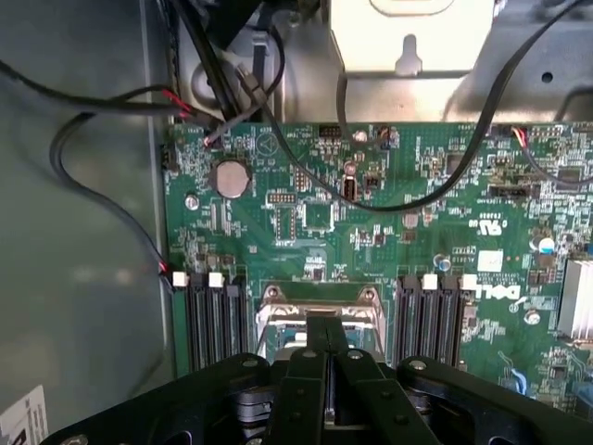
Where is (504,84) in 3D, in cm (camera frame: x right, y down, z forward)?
(9.7, -6.6, 16.8)

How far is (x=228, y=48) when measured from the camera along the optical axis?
211mm

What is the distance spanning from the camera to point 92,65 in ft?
0.498

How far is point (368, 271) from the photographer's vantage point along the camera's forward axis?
0.211 metres

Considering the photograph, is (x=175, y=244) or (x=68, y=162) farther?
(x=175, y=244)

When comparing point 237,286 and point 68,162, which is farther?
point 237,286

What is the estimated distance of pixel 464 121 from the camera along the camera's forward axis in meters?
0.204

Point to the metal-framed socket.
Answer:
(289,313)

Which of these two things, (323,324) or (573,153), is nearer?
(323,324)

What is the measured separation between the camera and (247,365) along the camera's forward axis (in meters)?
0.103

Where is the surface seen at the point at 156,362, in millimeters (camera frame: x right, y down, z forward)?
(-81, 79, 211)

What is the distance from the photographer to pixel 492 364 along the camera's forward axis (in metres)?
0.216

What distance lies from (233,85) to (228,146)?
0.128 feet

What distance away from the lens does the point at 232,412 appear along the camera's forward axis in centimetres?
9.7

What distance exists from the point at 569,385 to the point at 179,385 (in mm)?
234

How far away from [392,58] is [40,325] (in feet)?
0.478

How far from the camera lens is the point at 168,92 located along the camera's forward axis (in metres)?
0.162

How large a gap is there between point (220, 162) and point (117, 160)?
5.3 cm
